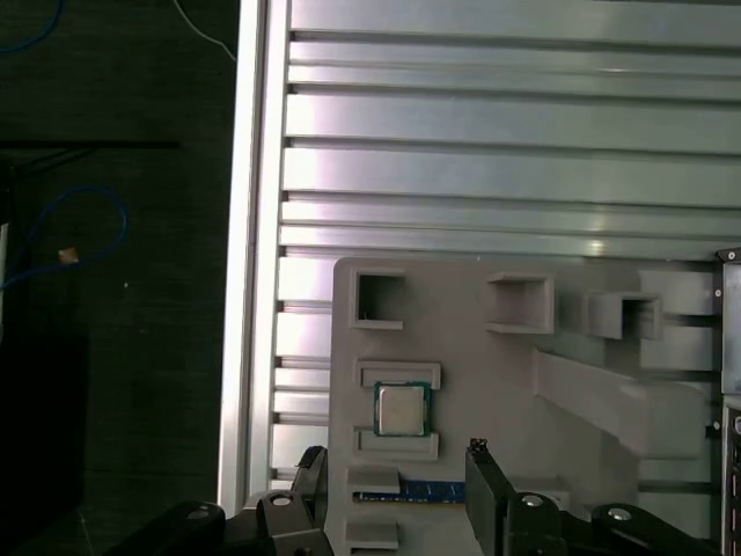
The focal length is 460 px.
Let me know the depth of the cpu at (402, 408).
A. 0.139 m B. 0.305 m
B
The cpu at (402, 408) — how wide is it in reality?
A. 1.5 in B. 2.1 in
A
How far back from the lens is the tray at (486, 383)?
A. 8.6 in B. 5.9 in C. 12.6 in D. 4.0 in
C
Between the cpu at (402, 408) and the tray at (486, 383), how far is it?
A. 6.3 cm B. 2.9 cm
A
